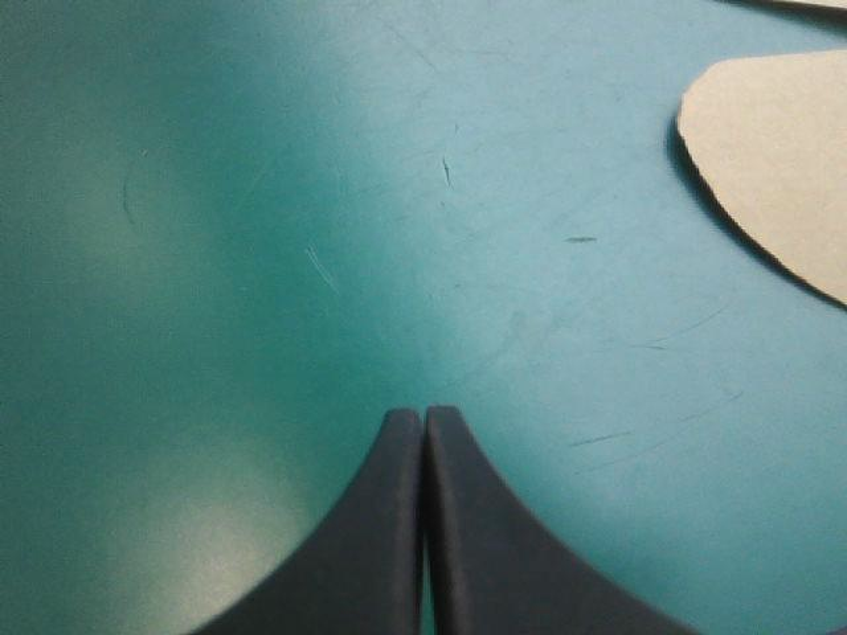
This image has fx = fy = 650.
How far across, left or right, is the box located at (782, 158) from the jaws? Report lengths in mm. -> I'd say 110 millimetres to the right.
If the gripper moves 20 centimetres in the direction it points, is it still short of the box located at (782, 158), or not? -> No
